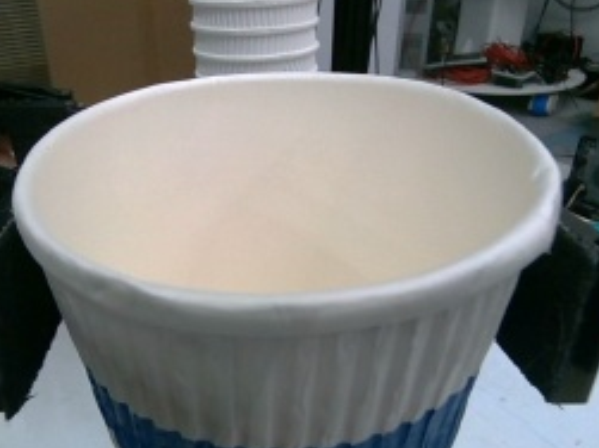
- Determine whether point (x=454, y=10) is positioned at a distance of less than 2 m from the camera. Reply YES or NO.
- NO
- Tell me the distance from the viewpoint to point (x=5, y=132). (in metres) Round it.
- Maybe 0.29 m.
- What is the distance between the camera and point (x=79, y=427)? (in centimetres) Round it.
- About 27 cm from the camera.
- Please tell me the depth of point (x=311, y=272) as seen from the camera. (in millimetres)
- Estimated at 119 mm.
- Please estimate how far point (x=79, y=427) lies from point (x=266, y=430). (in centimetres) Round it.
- About 26 cm apart.
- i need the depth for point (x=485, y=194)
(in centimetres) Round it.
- I'd say 9 cm.
